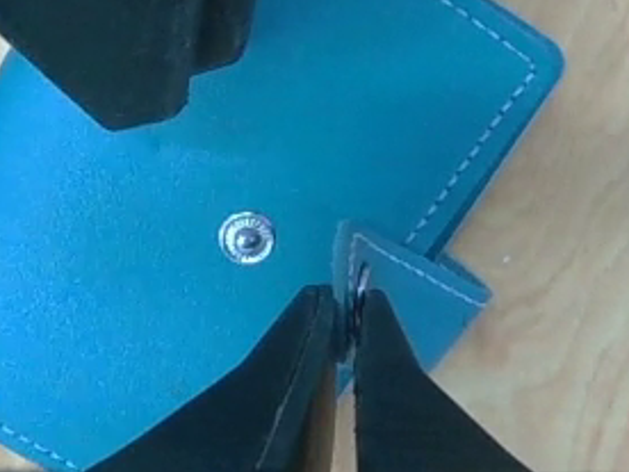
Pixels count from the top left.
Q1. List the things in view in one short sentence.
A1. In view are a blue stitched leather-like item with a metal snap, dark gripper fingers, and a light wooden surface.

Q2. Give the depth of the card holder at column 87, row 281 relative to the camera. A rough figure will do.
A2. The depth is 161 mm.

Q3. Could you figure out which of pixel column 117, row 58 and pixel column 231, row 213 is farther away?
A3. Probably pixel column 231, row 213.

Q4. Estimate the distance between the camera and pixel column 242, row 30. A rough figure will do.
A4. Its depth is about 123 mm.

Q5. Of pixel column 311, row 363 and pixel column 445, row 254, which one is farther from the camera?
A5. I think pixel column 445, row 254.

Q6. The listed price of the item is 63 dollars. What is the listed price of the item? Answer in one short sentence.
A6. The listed price is 63 dollars.

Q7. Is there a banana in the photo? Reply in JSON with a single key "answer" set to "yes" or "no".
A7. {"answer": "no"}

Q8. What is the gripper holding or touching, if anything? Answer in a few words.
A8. a stitched blue flap

